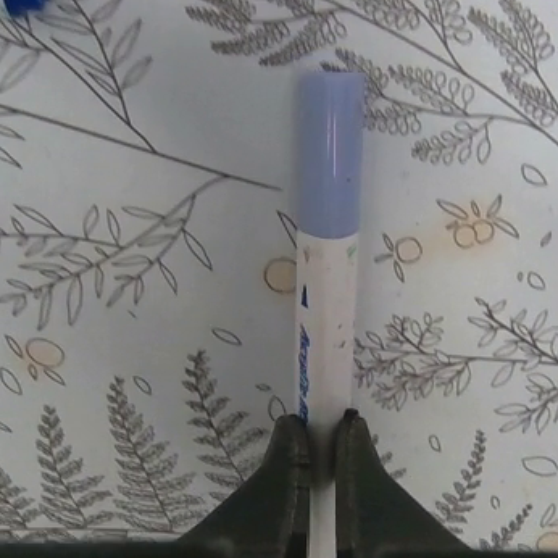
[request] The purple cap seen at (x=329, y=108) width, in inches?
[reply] 0.5 inches
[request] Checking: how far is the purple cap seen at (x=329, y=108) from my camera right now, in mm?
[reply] 116 millimetres
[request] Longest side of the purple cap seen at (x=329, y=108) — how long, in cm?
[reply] 3.0 centimetres
